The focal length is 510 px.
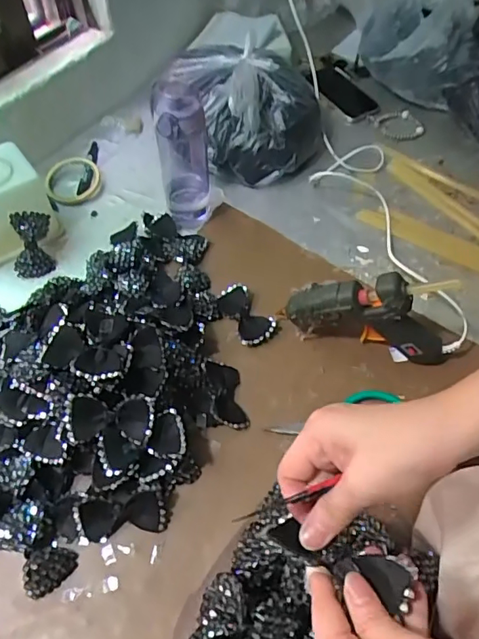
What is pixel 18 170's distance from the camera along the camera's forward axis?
2.338ft

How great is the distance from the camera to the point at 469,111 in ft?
2.92

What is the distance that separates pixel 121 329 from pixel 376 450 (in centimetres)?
35.6

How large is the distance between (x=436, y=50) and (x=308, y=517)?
2.821 ft

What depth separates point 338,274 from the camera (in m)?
0.76

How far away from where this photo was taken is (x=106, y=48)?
0.94 metres

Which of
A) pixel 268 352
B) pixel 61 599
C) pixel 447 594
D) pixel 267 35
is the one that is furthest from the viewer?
pixel 267 35

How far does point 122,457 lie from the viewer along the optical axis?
559mm

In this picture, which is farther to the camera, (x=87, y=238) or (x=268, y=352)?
(x=87, y=238)

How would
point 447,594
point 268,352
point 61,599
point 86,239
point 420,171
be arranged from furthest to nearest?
point 420,171
point 86,239
point 268,352
point 61,599
point 447,594

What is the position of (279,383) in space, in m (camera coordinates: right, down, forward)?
(0.051, 0.082, 0.654)

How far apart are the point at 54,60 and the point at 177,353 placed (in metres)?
0.58

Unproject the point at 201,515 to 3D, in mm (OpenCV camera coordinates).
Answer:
(-43, 220, 575)

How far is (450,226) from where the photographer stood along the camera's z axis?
80.4 cm

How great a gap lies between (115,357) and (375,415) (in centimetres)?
32.2

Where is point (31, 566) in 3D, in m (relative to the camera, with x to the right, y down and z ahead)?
(-0.211, 0.251, 0.522)

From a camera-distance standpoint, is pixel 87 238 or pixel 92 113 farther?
pixel 92 113

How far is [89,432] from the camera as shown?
1.827 ft

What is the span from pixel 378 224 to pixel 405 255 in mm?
71

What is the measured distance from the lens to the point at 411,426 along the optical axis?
1.000ft

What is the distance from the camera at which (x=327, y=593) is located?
0.29 m

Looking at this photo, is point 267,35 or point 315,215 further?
point 267,35

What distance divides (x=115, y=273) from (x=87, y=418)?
229 mm
